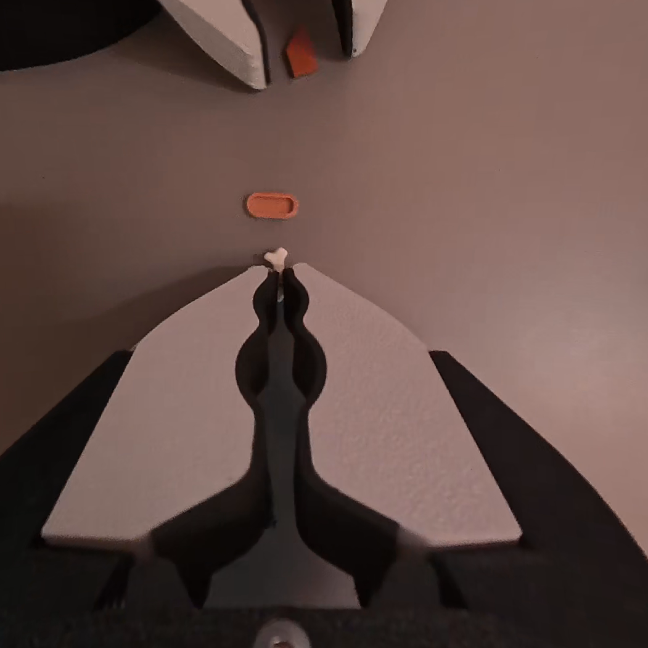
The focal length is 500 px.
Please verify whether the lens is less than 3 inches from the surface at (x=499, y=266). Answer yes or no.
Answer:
No
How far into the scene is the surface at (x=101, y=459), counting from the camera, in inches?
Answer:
2.8 inches
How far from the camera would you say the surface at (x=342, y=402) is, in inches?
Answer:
3.4 inches
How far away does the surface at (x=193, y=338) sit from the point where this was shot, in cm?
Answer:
9.7 centimetres
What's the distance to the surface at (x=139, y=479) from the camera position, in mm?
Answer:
70 millimetres
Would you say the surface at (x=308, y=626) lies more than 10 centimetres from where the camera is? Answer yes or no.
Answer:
No
